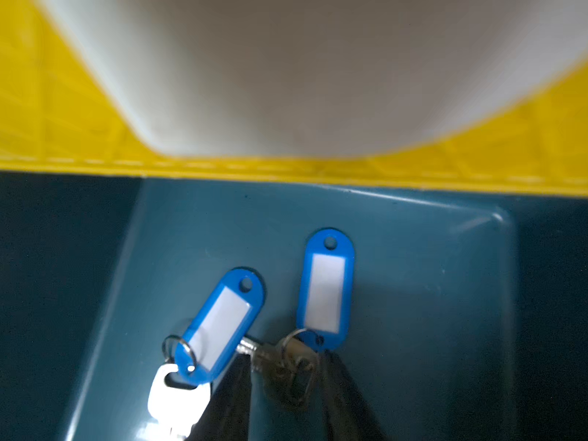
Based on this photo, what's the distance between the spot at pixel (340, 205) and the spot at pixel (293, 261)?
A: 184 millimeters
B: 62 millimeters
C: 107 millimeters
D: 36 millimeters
D
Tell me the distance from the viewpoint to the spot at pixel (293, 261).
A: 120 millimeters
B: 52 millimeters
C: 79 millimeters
A
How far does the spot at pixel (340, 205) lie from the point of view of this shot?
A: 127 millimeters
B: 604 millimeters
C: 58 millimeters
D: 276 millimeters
A
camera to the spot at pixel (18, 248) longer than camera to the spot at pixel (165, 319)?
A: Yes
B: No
B
